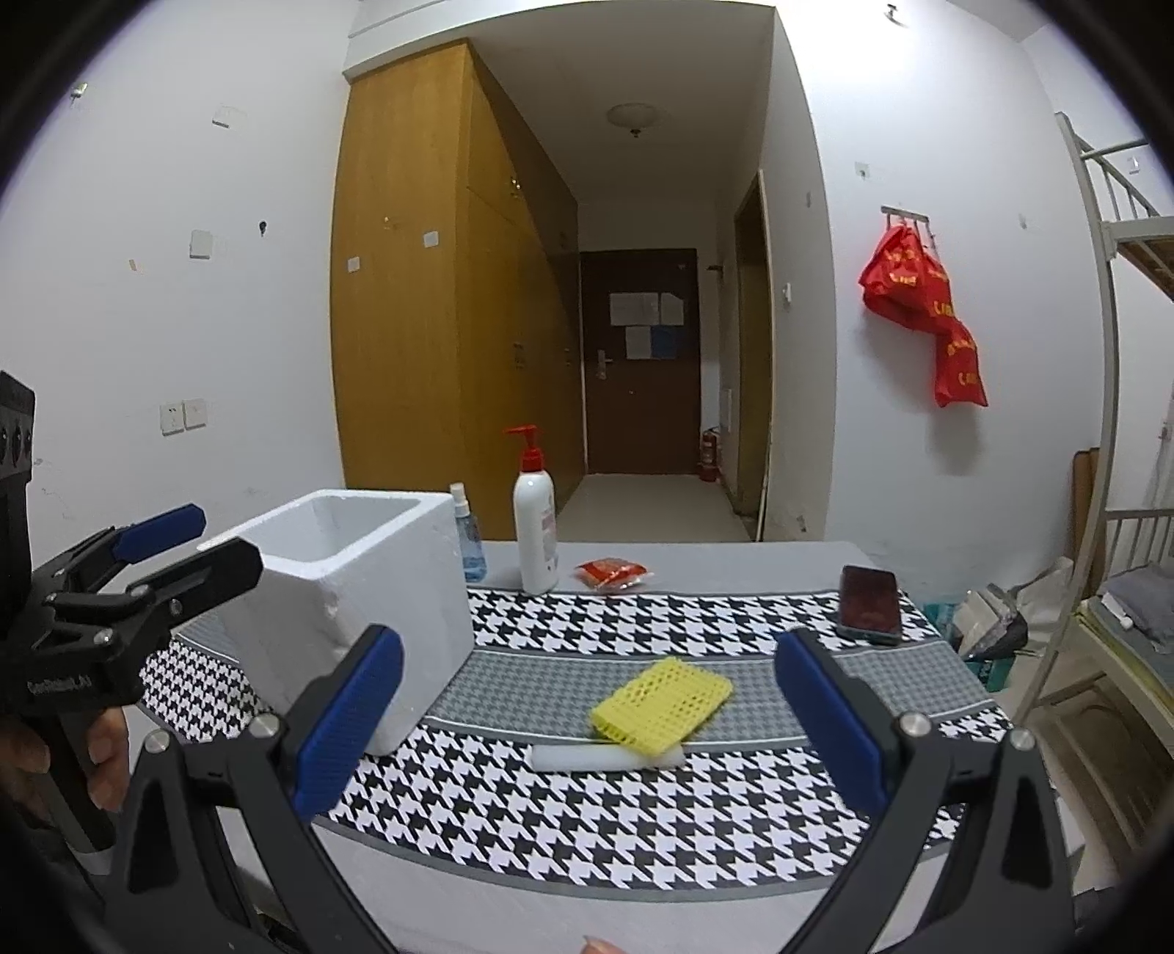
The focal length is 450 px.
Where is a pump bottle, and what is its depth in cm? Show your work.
Pixel: (535, 531)
Edges: (530, 425), (538, 594)
Size in the image = √((538 − 530)² + (594 − 425)²) = 169 px
True size ≈ 20.1 cm
Depth = focal length × true size / size in the image = 450 × 20.1 / 169 = 53.5 cm
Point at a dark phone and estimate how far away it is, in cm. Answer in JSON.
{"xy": [870, 605], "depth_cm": 42.9}
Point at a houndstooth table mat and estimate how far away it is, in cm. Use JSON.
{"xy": [660, 800], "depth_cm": 24.8}
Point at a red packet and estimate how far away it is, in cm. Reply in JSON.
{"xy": [614, 571], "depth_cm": 54.0}
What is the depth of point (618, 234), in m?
3.52
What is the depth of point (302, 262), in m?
1.28
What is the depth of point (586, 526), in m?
2.90
